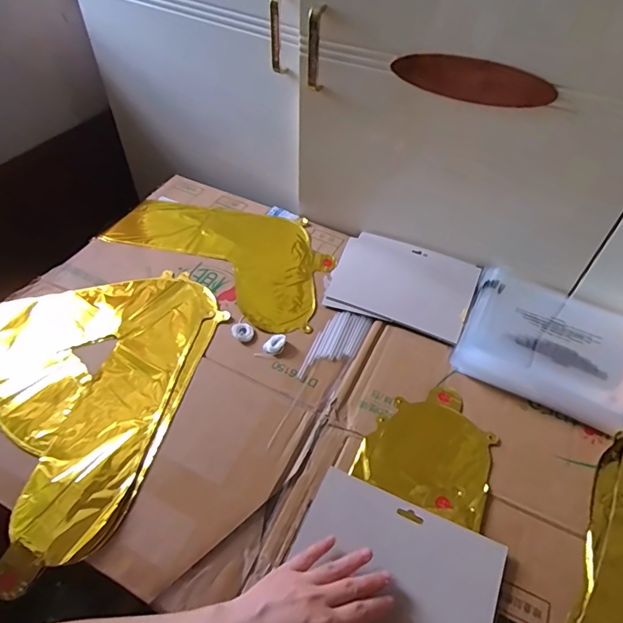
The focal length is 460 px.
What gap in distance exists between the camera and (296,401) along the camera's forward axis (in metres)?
0.584

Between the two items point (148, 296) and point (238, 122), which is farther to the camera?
point (238, 122)

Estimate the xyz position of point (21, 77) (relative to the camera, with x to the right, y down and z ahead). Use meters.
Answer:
(-0.674, -0.542, 1.075)

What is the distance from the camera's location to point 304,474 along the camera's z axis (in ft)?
1.719

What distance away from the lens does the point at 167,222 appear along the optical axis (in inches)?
31.92

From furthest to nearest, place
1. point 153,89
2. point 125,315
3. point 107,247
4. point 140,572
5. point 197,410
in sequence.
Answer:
point 153,89
point 107,247
point 125,315
point 197,410
point 140,572

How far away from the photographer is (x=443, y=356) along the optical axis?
0.632 meters

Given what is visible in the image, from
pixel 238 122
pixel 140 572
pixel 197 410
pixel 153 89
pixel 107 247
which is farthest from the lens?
pixel 238 122

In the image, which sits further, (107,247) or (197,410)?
(107,247)

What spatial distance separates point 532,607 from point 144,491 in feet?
1.344

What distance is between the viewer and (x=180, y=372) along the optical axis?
60.0 centimetres

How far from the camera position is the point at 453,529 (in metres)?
0.481

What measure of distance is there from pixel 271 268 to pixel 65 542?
1.456 feet

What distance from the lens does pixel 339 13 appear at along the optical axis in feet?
1.935

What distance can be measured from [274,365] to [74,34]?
1.091m

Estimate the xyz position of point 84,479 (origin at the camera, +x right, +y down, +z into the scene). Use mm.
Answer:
(-250, 186, 510)

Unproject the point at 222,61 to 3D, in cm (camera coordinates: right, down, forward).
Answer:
(-22.8, -64.1, 118.7)

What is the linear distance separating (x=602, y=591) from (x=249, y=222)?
2.287ft

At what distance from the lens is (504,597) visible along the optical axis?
1.481ft

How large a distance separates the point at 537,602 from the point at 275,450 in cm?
30.1

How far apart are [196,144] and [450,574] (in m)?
1.144

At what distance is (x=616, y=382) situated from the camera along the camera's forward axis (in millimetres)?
596

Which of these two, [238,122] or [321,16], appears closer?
[321,16]
